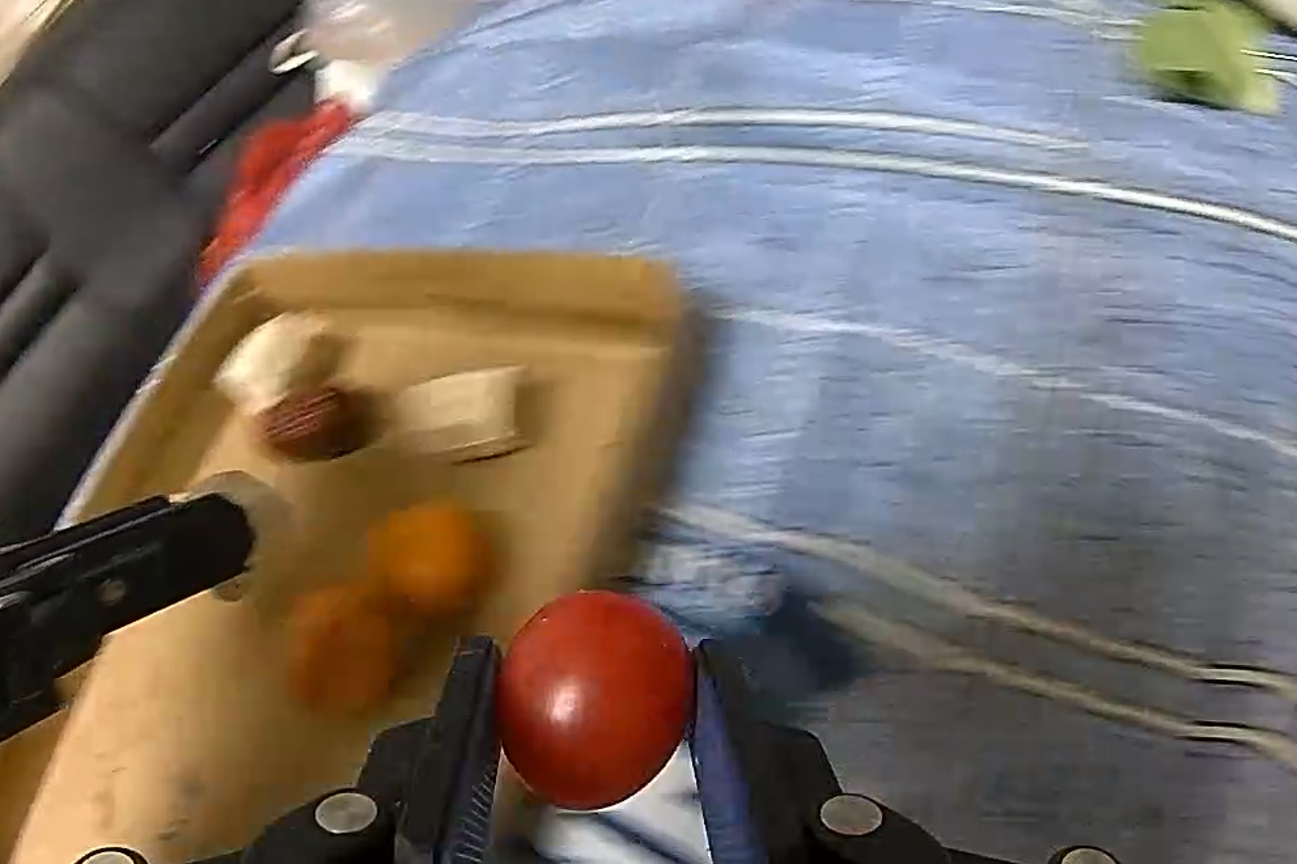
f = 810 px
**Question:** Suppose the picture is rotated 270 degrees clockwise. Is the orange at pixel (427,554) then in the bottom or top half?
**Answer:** Bottom

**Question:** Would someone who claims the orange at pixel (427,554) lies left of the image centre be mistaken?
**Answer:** No

